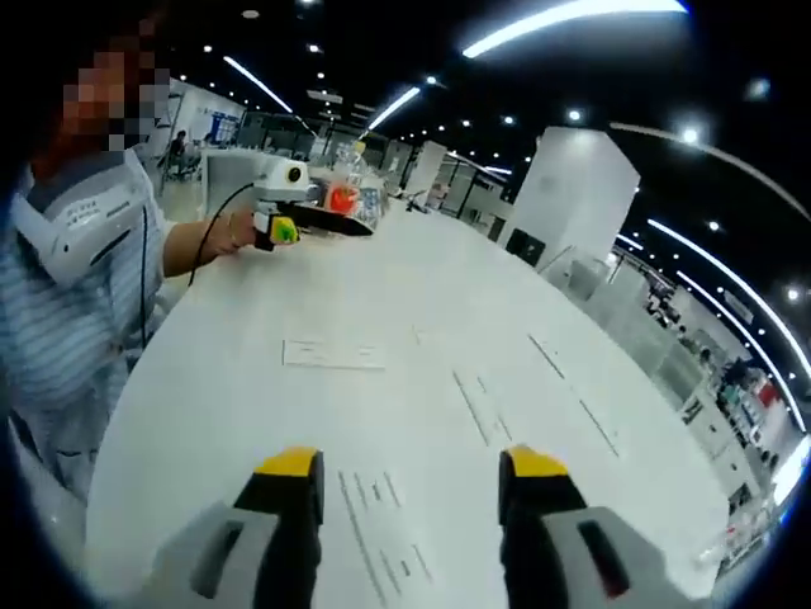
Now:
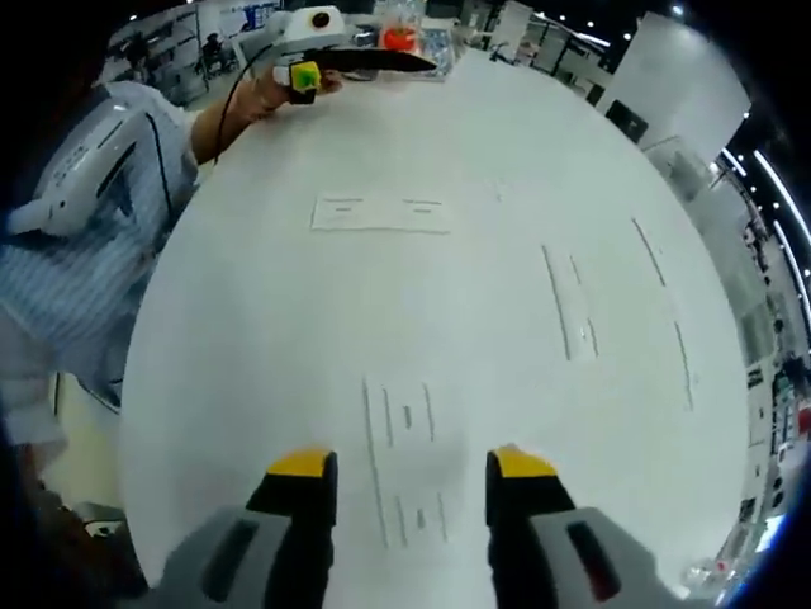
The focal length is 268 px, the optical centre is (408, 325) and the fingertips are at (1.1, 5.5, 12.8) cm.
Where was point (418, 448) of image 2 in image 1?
[389, 513]
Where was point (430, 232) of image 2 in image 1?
[370, 369]
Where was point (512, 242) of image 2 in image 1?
[431, 372]
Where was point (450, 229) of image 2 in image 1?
[385, 366]
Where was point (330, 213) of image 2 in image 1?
[296, 352]
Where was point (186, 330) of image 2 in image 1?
[171, 421]
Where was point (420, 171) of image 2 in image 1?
[359, 322]
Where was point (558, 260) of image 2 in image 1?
[467, 381]
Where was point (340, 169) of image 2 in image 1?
[299, 316]
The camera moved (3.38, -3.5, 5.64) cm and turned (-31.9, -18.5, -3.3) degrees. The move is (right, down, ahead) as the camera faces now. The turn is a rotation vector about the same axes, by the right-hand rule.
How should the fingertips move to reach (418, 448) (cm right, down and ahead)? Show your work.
Same point in image 1: (389, 513)
Lens distortion: too large to triangulate
Estimated depth: about 13.4 cm
Right of the camera: about 0.6 cm
Down from the camera: about 6.6 cm
From the fingertips = (right, down, depth) - fingertips = (0.6, 6.6, 13.4) - (1.1, 5.5, 12.8) = (-0.5, 1.1, 0.6) cm
If I closed now, would that point be between the fingertips? maybe
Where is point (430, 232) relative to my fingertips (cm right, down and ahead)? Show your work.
Same point in image 1: (370, 369)
Lens distortion: small
With the camera's turn undone = (370, 369) rotated by (31.9, 18.5, 3.3) degrees = (462, 212)
Shift in x = 462 - 430 = 32 px
Pixels from centre = 462 - 408 = 54 px
Depth = (focal length * move right - pixels from centre * move ahead) / shift = (268 * 3.38 - 54 * 5.64) / 32 = (905.84 - 304.56) / 32 = 601.28 / 32 = 18.8 cm
Right of the camera: about 1.6 cm
Down from the camera: about -6.8 cm
From the fingertips = (right, down, depth) - fingertips = (1.6, -6.8, 18.8) - (1.1, 5.5, 12.8) = (0.5, -12.3, 6.0) cm
If I closed now, would that point be between the fingertips? no
